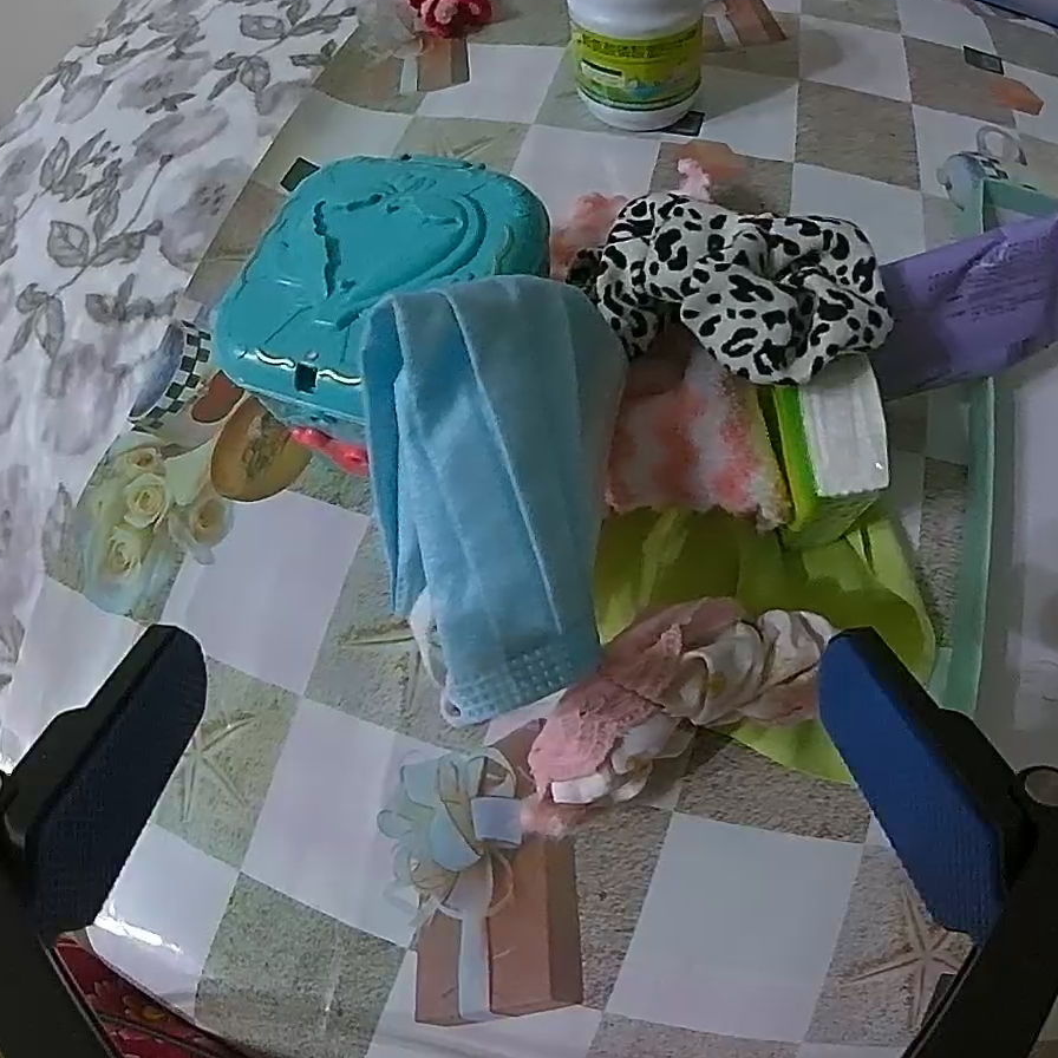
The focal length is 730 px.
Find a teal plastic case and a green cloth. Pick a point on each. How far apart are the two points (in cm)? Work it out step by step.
Teal plastic case: at (379, 265), depth ≈ 17.9 cm
Green cloth: at (759, 583), depth ≈ 20.0 cm
Difference across the image ≈ 13.8 cm
Depth difference = 20.0 − 17.9 = 2.1 cm
Total distance = √(difference across the image² + depth difference²) = √(13.8² + 2.1²) = 14.0 cm
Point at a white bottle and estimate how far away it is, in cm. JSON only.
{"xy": [635, 17], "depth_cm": 25.5}
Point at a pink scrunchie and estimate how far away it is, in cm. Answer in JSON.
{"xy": [665, 690], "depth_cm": 15.2}
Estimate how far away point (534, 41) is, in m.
0.357
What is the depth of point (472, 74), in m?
0.349
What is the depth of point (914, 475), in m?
0.223
